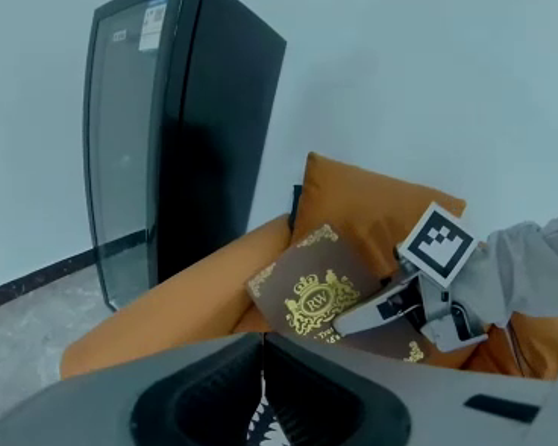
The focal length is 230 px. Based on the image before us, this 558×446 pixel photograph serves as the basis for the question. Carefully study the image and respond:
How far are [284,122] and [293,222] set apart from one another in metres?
0.307

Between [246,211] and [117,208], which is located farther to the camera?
[246,211]

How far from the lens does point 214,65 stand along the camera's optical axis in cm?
39.4

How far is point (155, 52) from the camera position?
322 mm

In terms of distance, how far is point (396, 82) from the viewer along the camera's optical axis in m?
0.507

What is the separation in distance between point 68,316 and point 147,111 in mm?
924

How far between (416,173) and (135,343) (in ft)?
2.265

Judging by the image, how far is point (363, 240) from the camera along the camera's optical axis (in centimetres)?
46.7

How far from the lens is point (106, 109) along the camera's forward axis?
0.431m

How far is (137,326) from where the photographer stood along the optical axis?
0.836ft

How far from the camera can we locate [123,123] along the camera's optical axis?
414 millimetres

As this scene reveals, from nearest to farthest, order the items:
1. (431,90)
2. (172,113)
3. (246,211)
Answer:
(172,113)
(431,90)
(246,211)

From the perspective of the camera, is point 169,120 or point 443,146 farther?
point 443,146

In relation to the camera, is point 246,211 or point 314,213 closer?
point 314,213

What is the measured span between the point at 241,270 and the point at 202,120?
12.50 inches

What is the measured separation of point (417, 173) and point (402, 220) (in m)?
0.184

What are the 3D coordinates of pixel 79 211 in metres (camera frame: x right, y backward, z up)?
(-0.896, -0.817, 0.053)

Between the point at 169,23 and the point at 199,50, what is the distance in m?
0.073

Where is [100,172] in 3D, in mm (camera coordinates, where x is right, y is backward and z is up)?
(-483, -512, 141)

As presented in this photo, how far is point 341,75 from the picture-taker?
0.555 m

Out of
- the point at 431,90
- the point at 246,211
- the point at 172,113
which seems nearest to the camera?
the point at 172,113

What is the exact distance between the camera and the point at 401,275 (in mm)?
270

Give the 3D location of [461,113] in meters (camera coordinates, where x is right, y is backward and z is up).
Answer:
(0.461, -0.463, 0.272)
